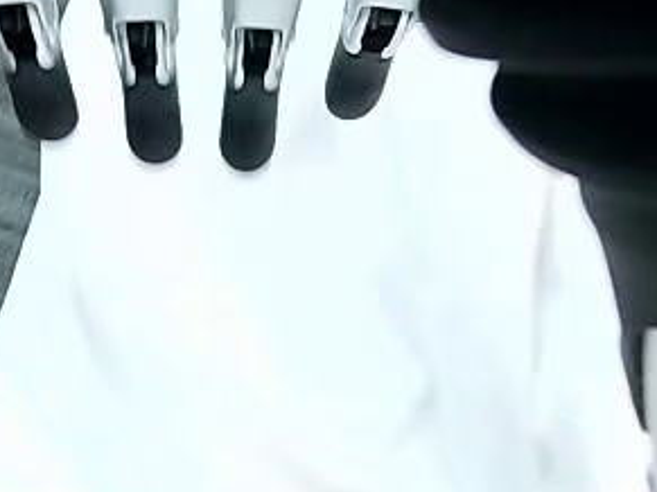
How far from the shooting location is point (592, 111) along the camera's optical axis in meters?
0.066

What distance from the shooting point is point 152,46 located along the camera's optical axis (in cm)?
15.9

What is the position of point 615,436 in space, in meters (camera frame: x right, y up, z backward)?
(0.078, -0.053, -0.204)

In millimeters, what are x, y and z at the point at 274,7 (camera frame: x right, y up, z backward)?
(-11, 49, -145)

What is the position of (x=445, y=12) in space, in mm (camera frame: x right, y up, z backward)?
(10, 21, -66)

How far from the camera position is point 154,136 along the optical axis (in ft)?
0.586

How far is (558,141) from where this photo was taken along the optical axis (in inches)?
2.72

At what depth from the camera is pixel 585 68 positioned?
6.2cm

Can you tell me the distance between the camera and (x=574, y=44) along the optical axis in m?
0.061

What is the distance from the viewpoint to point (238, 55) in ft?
0.522

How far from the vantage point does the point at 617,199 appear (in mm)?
71

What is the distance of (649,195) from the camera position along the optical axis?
6.7cm
